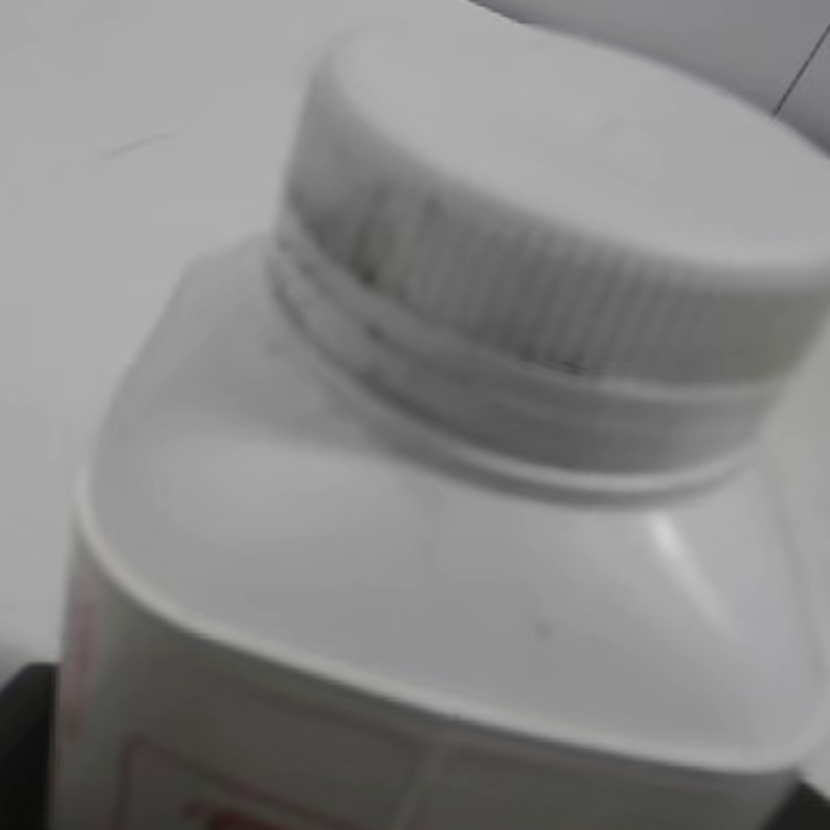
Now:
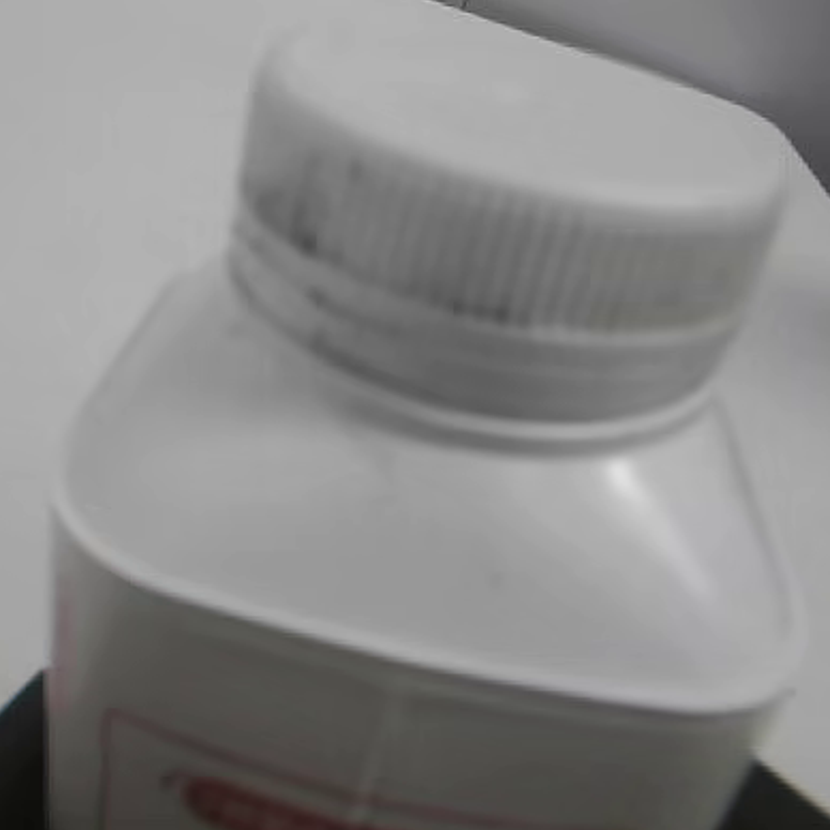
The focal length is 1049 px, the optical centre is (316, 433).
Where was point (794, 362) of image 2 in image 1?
out of view
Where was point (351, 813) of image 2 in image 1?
moved
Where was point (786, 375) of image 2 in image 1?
out of view
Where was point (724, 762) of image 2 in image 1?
on the gripper
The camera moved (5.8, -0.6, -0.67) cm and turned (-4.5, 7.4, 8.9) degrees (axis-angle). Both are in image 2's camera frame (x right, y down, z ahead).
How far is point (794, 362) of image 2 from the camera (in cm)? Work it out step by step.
In image 1: out of view, so can't triangulate
Estimated depth: about 40.9 cm
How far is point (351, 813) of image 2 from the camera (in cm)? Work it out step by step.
In image 1: it moved, so can't triangulate
Estimated depth: about 7.5 cm
